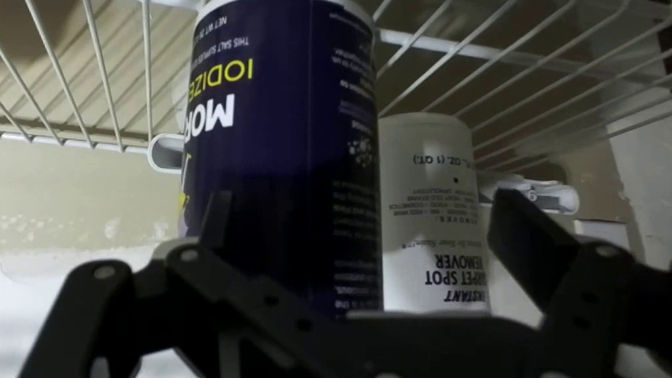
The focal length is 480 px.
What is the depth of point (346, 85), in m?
0.181
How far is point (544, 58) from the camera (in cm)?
25.3
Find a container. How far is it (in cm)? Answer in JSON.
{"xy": [280, 137], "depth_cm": 16.7}
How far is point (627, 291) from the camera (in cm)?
9.4
